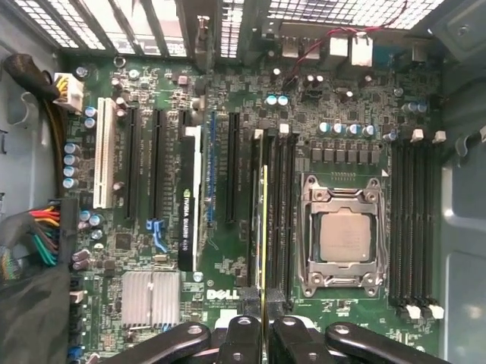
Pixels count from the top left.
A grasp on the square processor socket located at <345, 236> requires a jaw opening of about 4 cm.
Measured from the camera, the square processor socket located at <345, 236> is 25 cm away.
